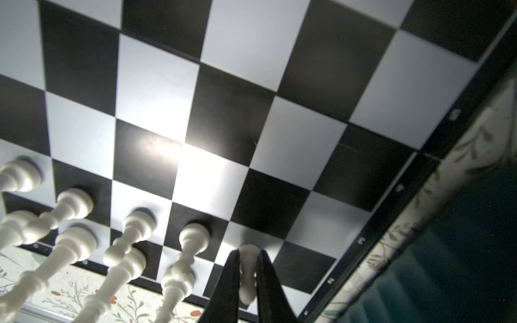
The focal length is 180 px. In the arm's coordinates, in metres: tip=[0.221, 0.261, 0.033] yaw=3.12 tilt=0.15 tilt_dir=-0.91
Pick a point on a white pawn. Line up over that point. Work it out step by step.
White pawn: pixel (139, 223)
Going straight down, the gripper lands at: (247, 260)
Offset right in the picture ≈ -0.056 m
Offset up in the picture ≈ 0.017 m
Picture right, in the arm's axes = (cos(yaw), sin(yaw)) = (cos(3.12), sin(3.12)) = (-1.000, 0.022)
Picture up, in the arm's axes = (-sin(yaw), cos(yaw)) = (-0.022, -1.000)
Move = offset right × picture right + offset up × picture up = -0.056 × (-1.000, 0.022) + 0.017 × (-0.022, -1.000) = (0.056, -0.018) m
New position = tip + move = (0.221, 0.261) + (0.056, -0.018) = (0.277, 0.243) m
Distance to move = √(0.056² + (-0.018)²) = 0.059 m
Lined up before the move (within 0.02 m)? 0.059 ≥ 0.02, so no
